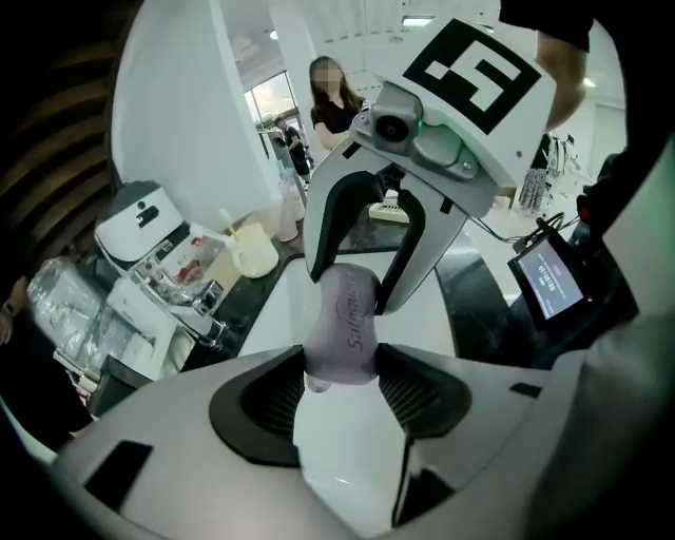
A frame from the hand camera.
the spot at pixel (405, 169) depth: 10.4 cm
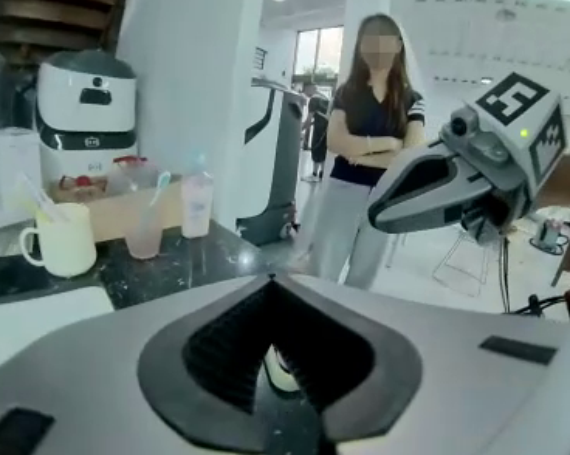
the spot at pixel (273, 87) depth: 118.7 cm
